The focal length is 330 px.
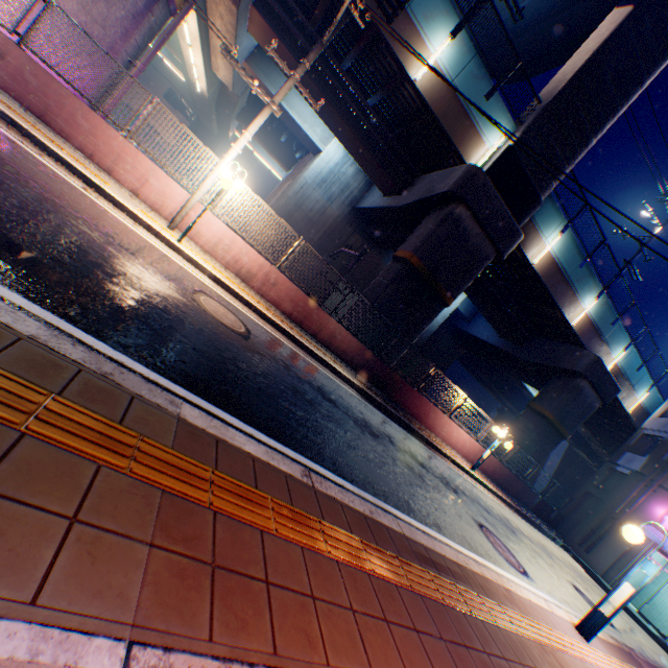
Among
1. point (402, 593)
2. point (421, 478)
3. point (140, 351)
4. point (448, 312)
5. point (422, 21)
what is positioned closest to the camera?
point (402, 593)

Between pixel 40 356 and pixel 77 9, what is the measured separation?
38.7 feet

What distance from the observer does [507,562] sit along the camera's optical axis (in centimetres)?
689

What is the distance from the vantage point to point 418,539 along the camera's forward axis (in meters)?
3.83

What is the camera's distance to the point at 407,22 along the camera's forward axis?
1144cm

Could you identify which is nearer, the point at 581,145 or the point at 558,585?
the point at 558,585

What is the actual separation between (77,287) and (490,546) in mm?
8337

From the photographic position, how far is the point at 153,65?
135ft

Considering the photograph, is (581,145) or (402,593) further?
(581,145)

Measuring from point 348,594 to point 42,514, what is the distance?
1829 mm

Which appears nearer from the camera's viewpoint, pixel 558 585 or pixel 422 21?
pixel 558 585

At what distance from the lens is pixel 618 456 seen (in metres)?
21.5

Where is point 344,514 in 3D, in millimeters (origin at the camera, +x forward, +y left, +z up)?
(3061, -100, -1650)

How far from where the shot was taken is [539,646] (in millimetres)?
3826

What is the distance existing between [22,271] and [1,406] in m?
2.00

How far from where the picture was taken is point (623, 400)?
22641 millimetres

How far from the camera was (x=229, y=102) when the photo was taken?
2486 cm

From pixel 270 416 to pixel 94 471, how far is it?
2.65m

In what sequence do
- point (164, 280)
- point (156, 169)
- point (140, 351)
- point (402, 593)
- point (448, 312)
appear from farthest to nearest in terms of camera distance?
1. point (448, 312)
2. point (156, 169)
3. point (164, 280)
4. point (140, 351)
5. point (402, 593)

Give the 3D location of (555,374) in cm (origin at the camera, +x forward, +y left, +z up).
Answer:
(2072, -1376, -249)

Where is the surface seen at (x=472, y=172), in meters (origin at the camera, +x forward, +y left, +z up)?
(13.24, -5.48, 6.39)

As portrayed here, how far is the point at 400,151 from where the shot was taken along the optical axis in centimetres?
1584

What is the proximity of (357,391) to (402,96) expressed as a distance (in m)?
12.1
